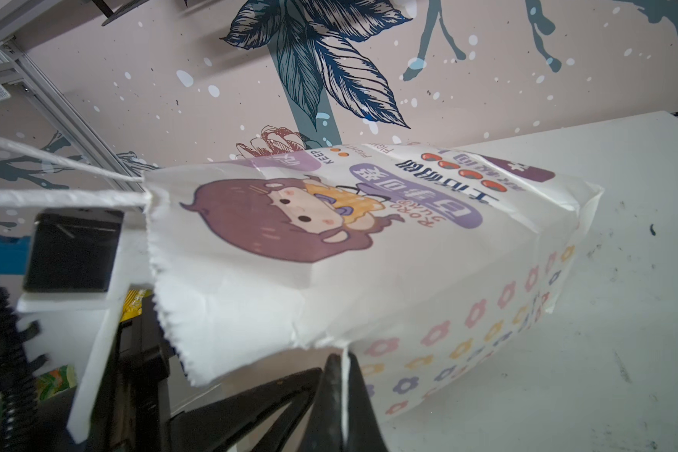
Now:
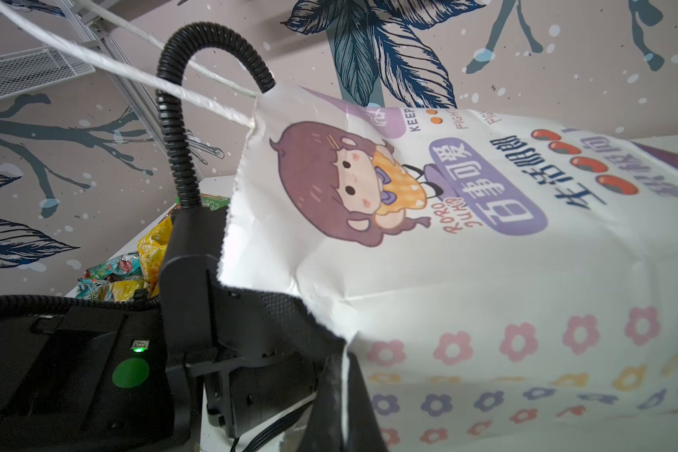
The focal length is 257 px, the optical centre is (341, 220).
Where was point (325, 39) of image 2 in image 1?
[267, 53]
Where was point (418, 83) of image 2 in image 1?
[361, 91]
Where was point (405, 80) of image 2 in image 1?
[349, 90]
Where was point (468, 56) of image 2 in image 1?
[404, 65]
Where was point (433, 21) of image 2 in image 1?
[367, 34]
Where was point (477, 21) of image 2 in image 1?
[407, 32]
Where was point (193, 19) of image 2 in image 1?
[124, 36]
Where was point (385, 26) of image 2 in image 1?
[323, 40]
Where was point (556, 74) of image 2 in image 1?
[479, 78]
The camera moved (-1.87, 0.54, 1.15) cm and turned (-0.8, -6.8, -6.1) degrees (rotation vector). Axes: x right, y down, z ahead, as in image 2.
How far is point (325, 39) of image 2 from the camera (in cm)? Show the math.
Same point in image 1: (267, 53)
Lens distortion: small, but non-square pixels can throw off triangulation
Depth by eye ~ 47.0 cm
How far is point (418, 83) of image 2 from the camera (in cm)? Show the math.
Same point in image 1: (361, 91)
Lens distortion: small, but non-square pixels can throw off triangulation
Depth by eye ~ 46.0 cm
